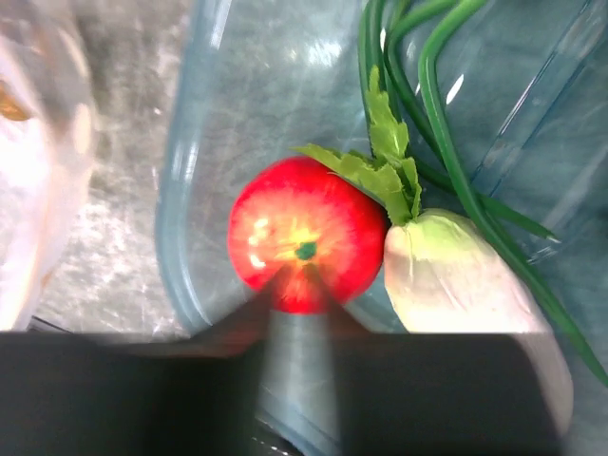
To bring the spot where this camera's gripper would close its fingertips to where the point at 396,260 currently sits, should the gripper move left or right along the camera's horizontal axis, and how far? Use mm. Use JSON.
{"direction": "right", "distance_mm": 41}

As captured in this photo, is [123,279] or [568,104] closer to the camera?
[568,104]

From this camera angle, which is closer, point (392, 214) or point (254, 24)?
point (392, 214)

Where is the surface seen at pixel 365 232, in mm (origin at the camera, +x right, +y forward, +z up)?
(22, 156, -3)

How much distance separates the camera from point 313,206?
0.156 meters

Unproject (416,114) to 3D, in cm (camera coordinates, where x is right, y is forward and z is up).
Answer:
(5.3, 18.6, 5.6)

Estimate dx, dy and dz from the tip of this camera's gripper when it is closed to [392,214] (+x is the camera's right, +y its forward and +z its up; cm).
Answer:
(3.9, 0.5, 2.3)

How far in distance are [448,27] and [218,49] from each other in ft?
0.448

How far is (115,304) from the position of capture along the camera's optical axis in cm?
36.9

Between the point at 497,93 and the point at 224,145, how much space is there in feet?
0.541

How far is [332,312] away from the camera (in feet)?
0.314

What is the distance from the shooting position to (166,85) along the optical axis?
0.256 m

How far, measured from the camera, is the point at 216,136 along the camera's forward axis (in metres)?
0.251

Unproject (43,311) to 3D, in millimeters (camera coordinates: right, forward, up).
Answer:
(-322, 442, -102)

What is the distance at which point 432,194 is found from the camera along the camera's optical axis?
19.7cm

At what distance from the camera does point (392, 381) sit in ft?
0.104

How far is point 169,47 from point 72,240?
23.0cm

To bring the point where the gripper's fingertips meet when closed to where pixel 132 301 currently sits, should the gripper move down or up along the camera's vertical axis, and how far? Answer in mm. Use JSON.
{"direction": "down", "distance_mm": 54}

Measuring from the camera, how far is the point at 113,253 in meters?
0.344

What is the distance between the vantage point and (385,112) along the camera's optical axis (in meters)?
0.147

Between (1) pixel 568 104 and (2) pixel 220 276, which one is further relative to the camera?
(2) pixel 220 276

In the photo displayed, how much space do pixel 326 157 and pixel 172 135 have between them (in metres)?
0.155

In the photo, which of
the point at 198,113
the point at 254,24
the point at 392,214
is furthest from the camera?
the point at 198,113

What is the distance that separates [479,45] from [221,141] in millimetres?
161

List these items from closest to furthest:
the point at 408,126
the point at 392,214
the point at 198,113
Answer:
the point at 392,214, the point at 408,126, the point at 198,113

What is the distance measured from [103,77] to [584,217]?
0.325m

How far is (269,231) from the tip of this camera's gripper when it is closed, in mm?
22
